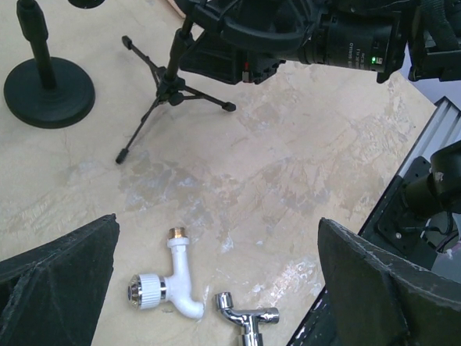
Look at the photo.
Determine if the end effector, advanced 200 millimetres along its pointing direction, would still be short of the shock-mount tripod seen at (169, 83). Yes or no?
yes
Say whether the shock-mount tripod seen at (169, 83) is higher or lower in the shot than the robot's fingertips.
In the shot, the shock-mount tripod seen at (169, 83) appears higher than the robot's fingertips.
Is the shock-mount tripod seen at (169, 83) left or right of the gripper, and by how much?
Probably 7 centimetres left.
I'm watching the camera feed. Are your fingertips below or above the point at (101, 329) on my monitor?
In the camera image, the fingertips are above the point at (101, 329).
